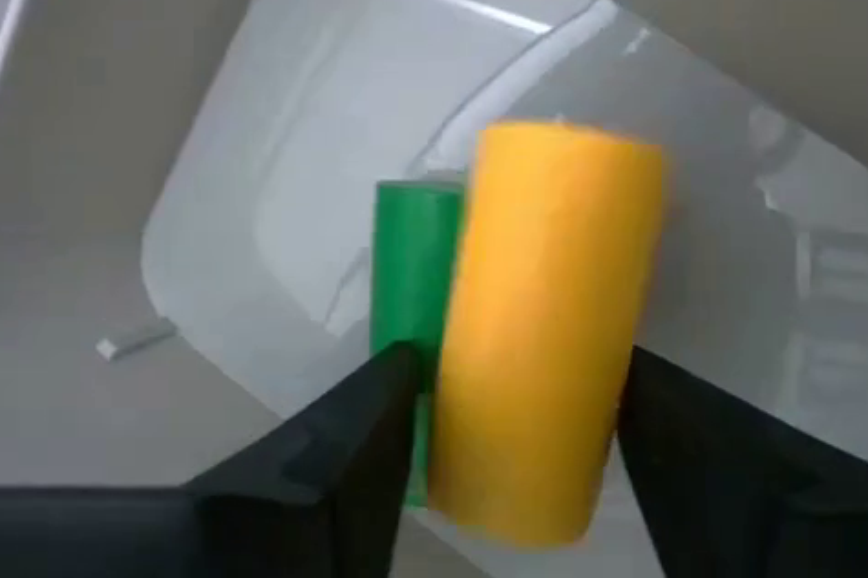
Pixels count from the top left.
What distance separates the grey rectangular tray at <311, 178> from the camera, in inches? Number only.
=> 5.2
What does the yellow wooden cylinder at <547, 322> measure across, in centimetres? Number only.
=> 2.9
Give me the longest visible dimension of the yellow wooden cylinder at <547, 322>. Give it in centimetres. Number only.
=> 6.1
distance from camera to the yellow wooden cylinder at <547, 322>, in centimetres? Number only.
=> 8.6
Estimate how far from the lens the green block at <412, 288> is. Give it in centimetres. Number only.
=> 10.8
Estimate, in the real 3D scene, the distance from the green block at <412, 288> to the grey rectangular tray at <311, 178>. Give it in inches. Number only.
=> 1.7
